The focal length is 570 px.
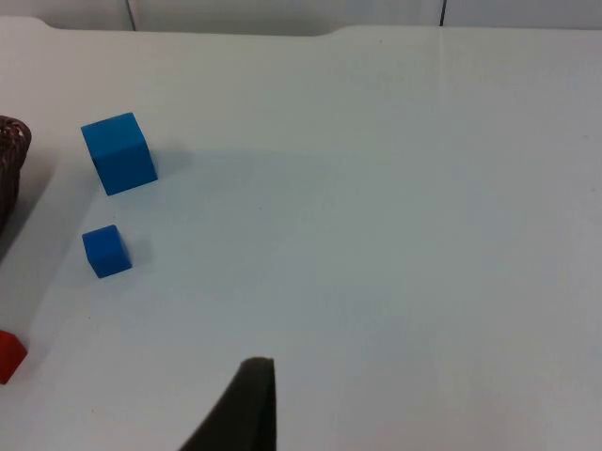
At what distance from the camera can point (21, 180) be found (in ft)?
1.843

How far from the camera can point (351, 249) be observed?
0.492 m

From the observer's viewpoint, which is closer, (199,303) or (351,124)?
(199,303)

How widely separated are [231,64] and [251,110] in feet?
0.299

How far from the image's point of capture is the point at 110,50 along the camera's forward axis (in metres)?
0.706

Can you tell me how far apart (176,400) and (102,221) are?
197 millimetres

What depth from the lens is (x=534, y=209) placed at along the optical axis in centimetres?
51.3

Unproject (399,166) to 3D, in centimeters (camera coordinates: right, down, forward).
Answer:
(9.6, -7.3, 55.5)

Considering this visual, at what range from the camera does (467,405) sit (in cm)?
39.9

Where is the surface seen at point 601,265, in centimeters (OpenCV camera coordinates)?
(24.5, 2.0, 47.1)

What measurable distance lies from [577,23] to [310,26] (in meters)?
0.324

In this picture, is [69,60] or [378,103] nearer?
[378,103]

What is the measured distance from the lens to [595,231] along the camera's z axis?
1.622ft

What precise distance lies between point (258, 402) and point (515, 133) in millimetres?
551

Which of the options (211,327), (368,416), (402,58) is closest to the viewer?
(368,416)

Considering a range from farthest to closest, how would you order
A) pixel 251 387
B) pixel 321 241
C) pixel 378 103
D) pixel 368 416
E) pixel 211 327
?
pixel 378 103, pixel 321 241, pixel 211 327, pixel 368 416, pixel 251 387

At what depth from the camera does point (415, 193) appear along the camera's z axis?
20.93 inches

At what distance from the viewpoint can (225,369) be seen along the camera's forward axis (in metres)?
0.424

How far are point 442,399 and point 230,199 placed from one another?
0.851ft

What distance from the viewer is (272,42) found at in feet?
2.305

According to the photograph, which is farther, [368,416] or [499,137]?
[499,137]

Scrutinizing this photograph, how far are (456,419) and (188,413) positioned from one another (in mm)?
185

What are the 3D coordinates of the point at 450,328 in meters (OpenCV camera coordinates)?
(0.114, 0.066, 0.438)
